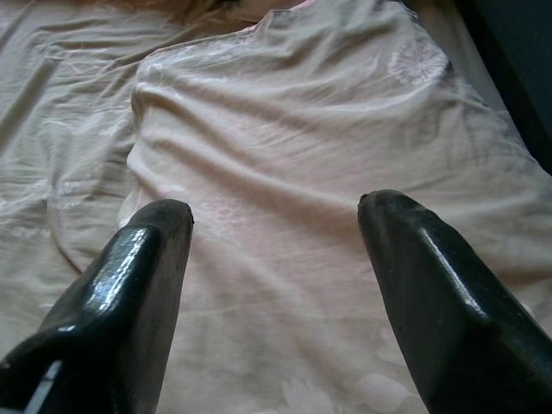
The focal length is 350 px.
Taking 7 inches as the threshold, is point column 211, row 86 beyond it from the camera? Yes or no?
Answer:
Yes
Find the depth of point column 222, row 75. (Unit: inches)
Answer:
16.2
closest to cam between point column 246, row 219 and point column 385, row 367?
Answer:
point column 385, row 367
